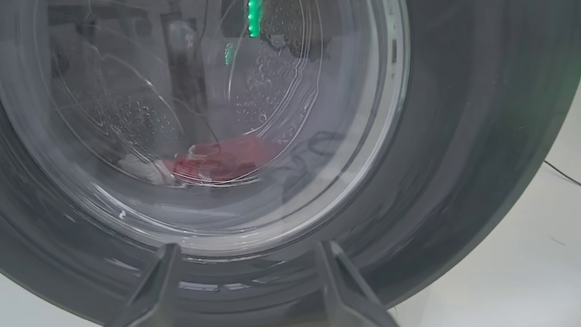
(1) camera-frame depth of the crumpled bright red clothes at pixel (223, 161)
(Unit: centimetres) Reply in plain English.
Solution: Around 37.3 centimeters.
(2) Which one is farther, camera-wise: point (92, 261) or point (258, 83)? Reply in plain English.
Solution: It's point (258, 83).
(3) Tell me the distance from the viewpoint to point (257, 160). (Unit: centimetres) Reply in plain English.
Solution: Maybe 37.1 centimeters.
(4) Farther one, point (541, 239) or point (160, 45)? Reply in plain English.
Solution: The farther one is point (541, 239).
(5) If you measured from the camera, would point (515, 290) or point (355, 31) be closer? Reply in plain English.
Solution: Point (355, 31) is nearer the lens.
